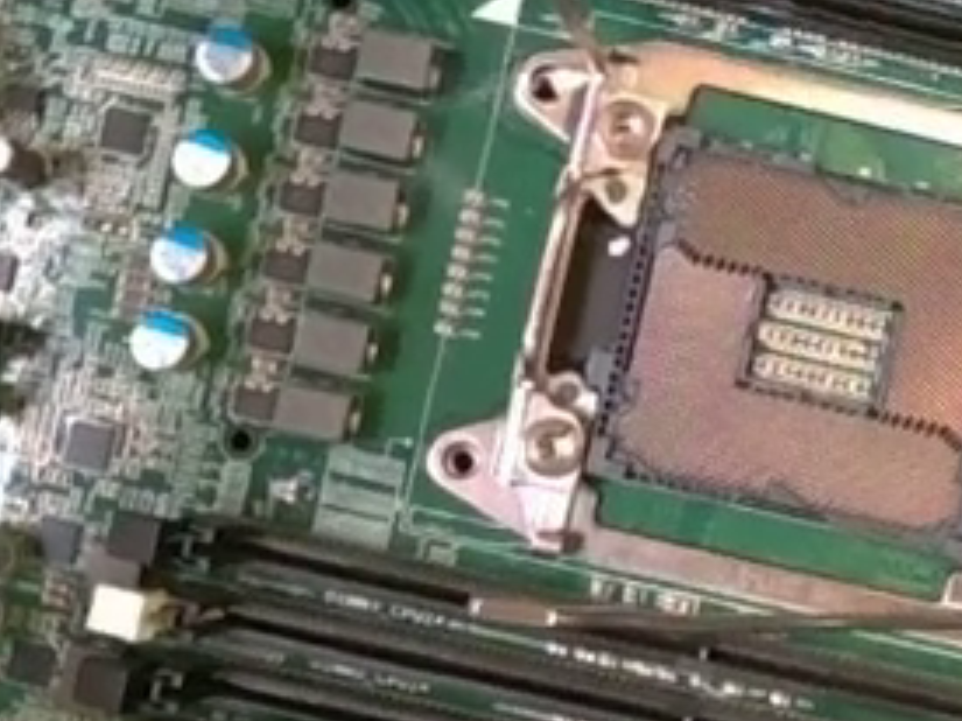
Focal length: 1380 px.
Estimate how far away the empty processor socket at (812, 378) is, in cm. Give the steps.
Physical size ≈ 4.9 cm
Edges: (784, 511), (856, 183)
Size in the image = √((856 − 784)² + (511 − 183)²) = 336 px
Distance = focal length × physical size / size in the image = 1380 × 4.9 / 336 = 20.1 cm
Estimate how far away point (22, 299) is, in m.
0.203
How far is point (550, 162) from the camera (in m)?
0.202
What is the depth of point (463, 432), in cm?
20.1
